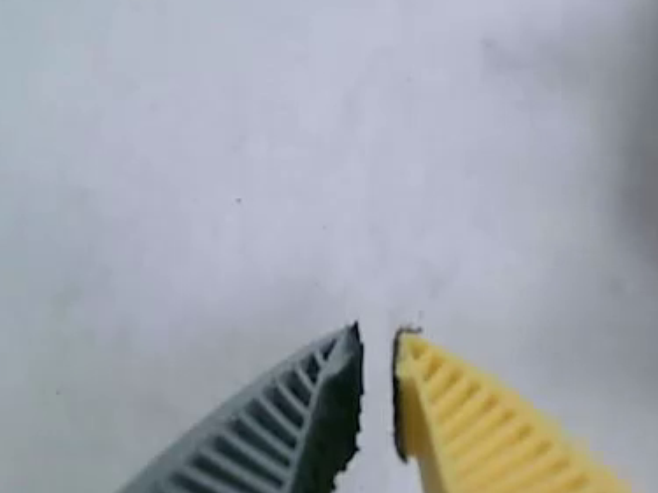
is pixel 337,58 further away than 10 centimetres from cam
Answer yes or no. yes
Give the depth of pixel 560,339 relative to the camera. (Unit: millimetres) 185 millimetres or so.
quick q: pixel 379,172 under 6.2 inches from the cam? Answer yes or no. no
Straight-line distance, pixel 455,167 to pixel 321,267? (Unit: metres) They're about 0.046 metres apart.
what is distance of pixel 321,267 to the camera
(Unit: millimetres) About 203 millimetres.
